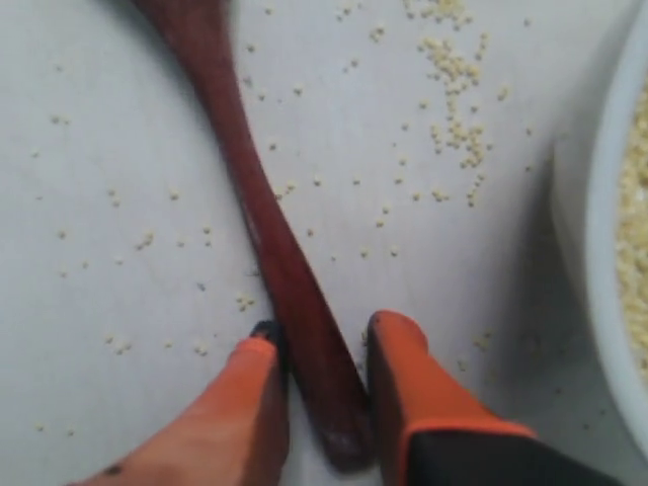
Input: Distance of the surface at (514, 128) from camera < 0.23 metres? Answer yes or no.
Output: yes
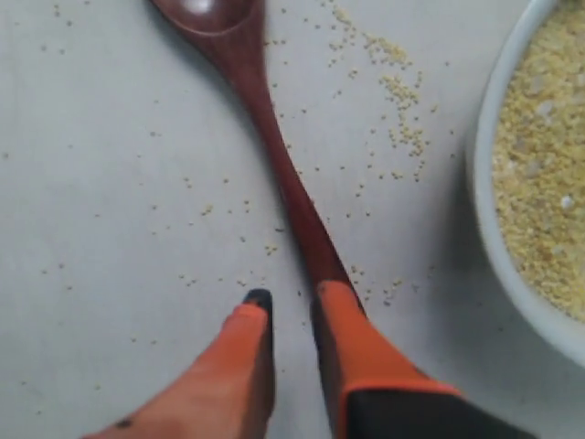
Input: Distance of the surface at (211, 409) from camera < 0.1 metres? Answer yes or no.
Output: yes
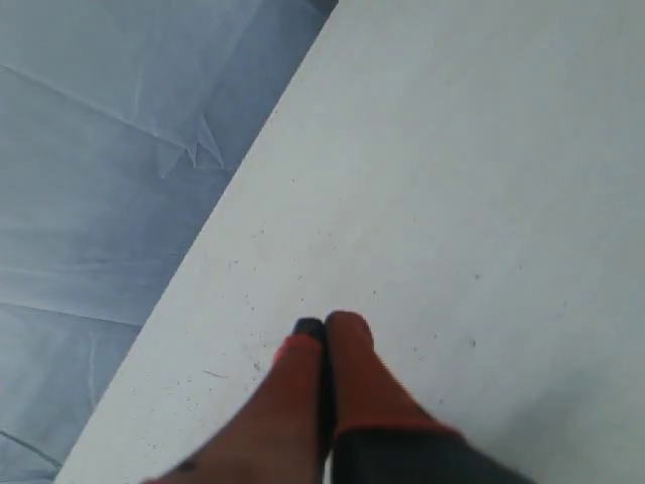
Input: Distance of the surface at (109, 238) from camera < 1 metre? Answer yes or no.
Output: yes
